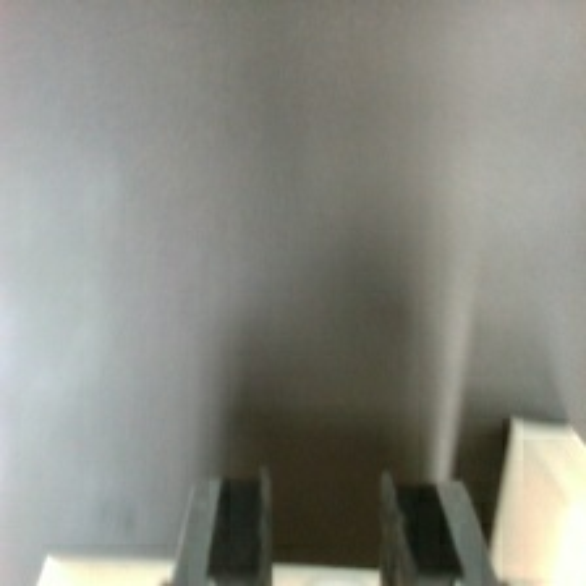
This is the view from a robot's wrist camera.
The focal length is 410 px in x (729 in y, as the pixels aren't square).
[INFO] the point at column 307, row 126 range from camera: 0.115 m.
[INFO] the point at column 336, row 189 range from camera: 0.119 m.
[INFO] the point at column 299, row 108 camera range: 0.114 m.
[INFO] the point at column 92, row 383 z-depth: 0.128 m.
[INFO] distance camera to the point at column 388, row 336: 0.128 m.
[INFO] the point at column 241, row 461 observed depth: 0.133 m.
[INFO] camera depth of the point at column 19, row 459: 0.132 m.
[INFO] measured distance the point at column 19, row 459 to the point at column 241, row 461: 0.071 m.
